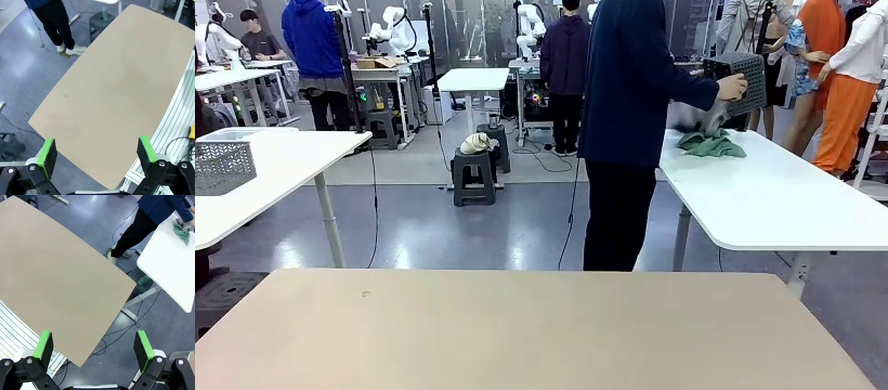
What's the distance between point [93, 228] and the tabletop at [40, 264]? Close to 64.8 in.
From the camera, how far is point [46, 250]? Depth: 31.4 in.
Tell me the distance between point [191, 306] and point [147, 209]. Looks like 35.9 in.
